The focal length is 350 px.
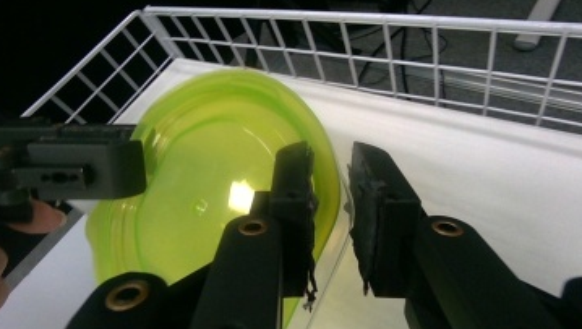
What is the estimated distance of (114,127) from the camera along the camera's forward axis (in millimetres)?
157

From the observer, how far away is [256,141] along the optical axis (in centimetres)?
13.7

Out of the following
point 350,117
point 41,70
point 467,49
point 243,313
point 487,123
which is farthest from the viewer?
point 467,49

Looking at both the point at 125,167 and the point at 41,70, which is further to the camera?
the point at 41,70

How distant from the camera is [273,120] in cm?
13.4

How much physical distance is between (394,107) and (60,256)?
52.6 cm

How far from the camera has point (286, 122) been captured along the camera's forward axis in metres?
0.131

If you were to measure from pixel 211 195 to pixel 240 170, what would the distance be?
0.057 ft

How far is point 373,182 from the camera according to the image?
81 mm

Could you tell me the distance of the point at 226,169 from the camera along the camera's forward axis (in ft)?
0.469

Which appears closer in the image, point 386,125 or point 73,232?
point 386,125

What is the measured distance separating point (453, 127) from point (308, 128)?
4.32 inches

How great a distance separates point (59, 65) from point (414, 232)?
765 mm

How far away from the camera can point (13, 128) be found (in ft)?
0.522

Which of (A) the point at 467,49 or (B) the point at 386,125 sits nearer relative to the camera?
(B) the point at 386,125

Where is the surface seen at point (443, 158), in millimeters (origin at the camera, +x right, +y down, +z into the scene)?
(81, -3, 186)

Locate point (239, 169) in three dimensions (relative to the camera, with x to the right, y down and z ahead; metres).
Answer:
(-0.021, 0.002, 0.141)

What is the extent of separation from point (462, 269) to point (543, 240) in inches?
5.07

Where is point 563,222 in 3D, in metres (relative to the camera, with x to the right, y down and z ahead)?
(0.120, 0.026, 0.153)

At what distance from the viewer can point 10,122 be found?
0.169 meters

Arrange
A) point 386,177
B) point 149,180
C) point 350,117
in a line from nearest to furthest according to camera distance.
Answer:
point 386,177 < point 149,180 < point 350,117

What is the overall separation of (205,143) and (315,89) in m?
0.118

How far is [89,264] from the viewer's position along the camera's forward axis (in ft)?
1.593
